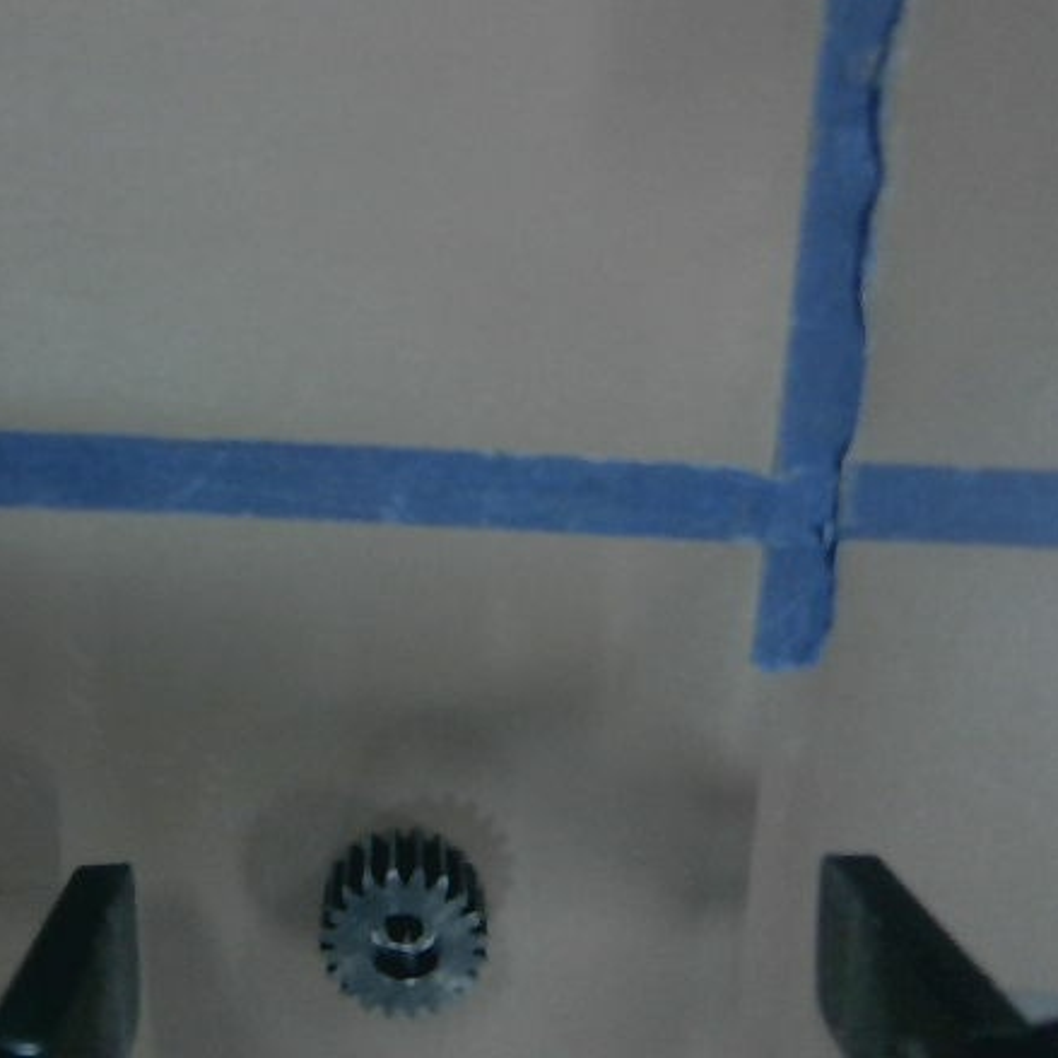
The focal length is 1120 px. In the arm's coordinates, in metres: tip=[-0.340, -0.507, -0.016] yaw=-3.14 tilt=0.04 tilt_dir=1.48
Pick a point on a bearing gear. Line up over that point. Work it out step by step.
Bearing gear: pixel (406, 926)
Spot straight below the gripper: (469, 884)
Gap right in the picture ≈ -0.010 m
Gap up in the picture ≈ 0.002 m
Picture right, in the arm's axes = (cos(yaw), sin(yaw)) = (cos(-3.14), sin(-3.14)) = (-1.000, -0.002)
Picture up, in the arm's axes = (-sin(yaw), cos(yaw)) = (0.002, -1.000)
Move = gap right × picture right + gap up × picture up = -0.010 × (-1.000, -0.002) + 0.002 × (0.002, -1.000) = (0.010, -0.002) m
Goal = tip + move = (-0.340, -0.507) + (0.010, -0.002) = (-0.330, -0.509) m
Length of the move = √(0.010² + (-0.002)²) = 0.010 m
Already lined up (within 0.02 m)? 0.010 < 0.02, so yes
